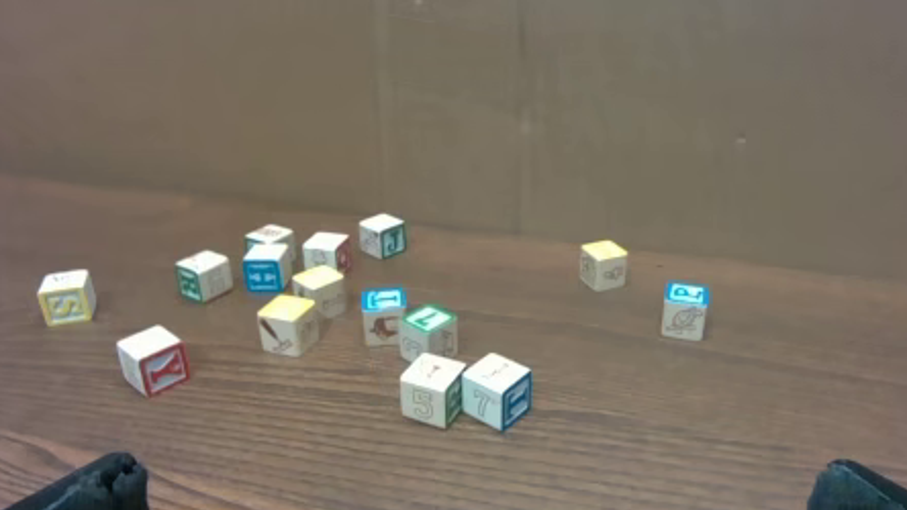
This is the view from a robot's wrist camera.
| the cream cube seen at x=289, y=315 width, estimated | 4 cm. |
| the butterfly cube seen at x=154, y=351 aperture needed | 4 cm. |
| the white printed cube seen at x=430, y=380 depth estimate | 39 cm. |
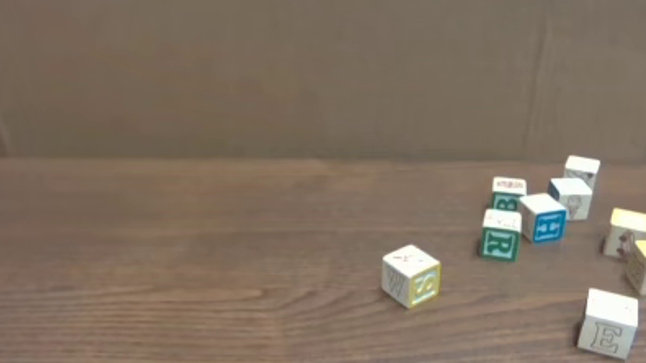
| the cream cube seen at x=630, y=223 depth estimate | 43 cm. |
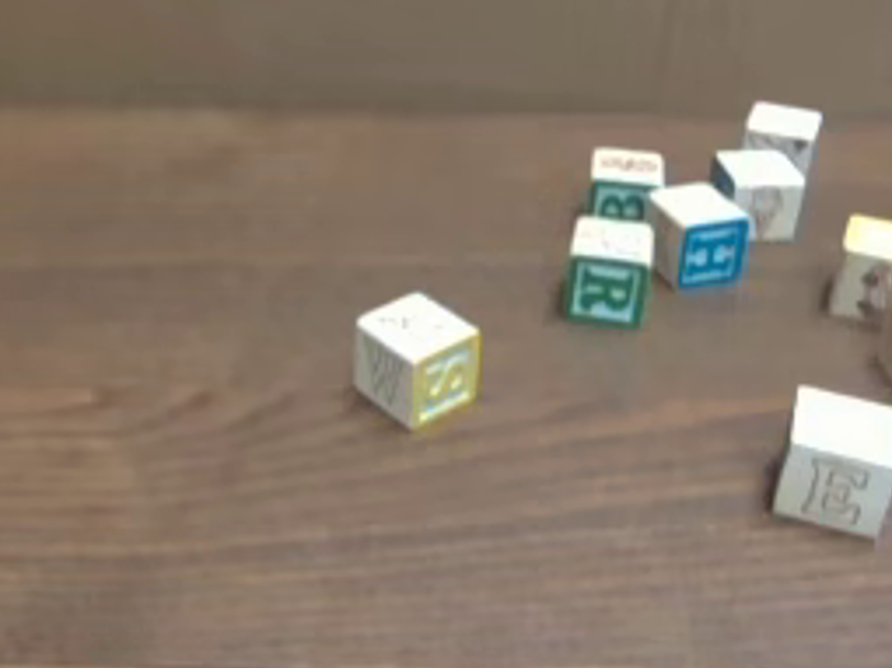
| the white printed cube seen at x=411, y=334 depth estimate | 38 cm. |
